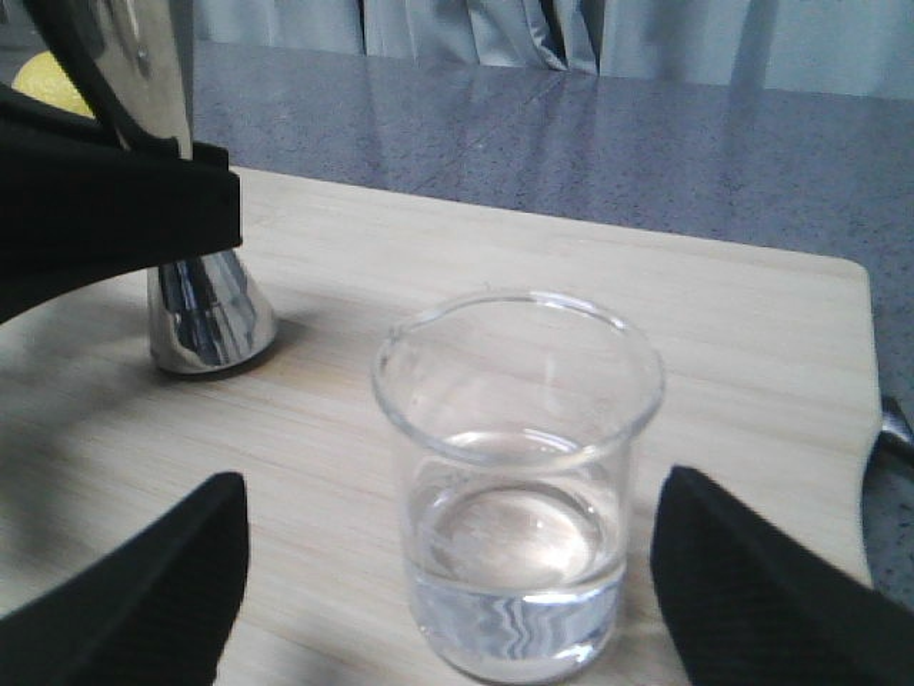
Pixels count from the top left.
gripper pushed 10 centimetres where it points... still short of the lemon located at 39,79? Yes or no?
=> Yes
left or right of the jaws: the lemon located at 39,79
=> Left
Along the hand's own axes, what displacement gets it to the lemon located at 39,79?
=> Left: 17.8 centimetres; up: 6.5 centimetres; forward: 22.3 centimetres
